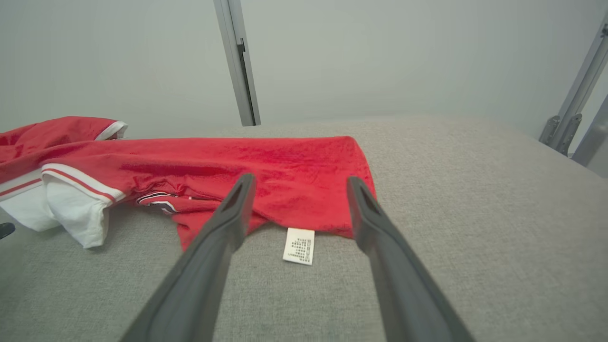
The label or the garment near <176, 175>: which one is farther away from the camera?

The garment is further.

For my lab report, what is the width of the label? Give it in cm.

About 2.5 cm across.

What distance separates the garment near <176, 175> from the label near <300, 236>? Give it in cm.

Just about 14.6 cm.

